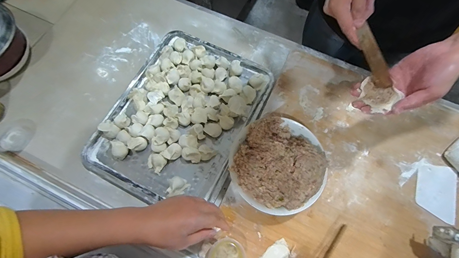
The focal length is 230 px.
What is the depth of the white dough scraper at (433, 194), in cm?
52.4
